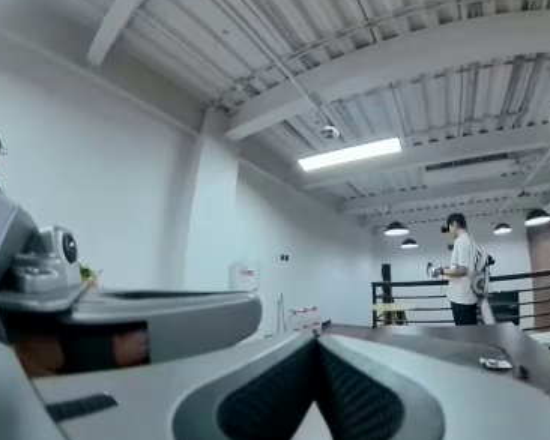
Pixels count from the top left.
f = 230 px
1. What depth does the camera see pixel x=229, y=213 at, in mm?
2752 mm
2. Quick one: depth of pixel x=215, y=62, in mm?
2066 mm
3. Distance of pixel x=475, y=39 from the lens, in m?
1.030 m
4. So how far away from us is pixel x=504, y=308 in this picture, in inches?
149.3 in
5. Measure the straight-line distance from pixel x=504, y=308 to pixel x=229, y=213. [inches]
265.3 in
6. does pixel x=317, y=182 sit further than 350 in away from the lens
no
